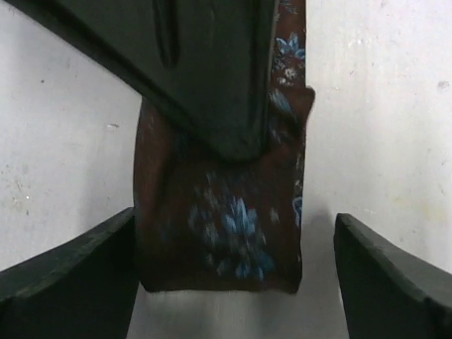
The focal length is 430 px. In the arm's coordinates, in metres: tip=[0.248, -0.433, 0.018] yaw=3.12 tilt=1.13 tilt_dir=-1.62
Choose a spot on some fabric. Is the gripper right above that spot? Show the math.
Fabric: at (218, 210)
Where the gripper would land: (237, 220)
Offset right in the image ≈ -0.007 m
Offset up in the image ≈ -0.002 m
Image right, in the arm's axes = (cos(yaw), sin(yaw)) = (cos(3.12), sin(3.12)) = (-1.000, 0.022)
Image up, in the arm's axes = (-sin(yaw), cos(yaw)) = (-0.022, -1.000)
Move = offset right × image right + offset up × image up = -0.007 × (-1.000, 0.022) + (-0.002) × (-0.022, -1.000) = (0.007, 0.002) m
Target = tip + move = (0.248, -0.433) + (0.007, 0.002) = (0.255, -0.431) m
Distance to move = √(0.007² + 0.002²) = 0.007 m
Lined up (within 0.02 m)? 0.007 < 0.02, so yes
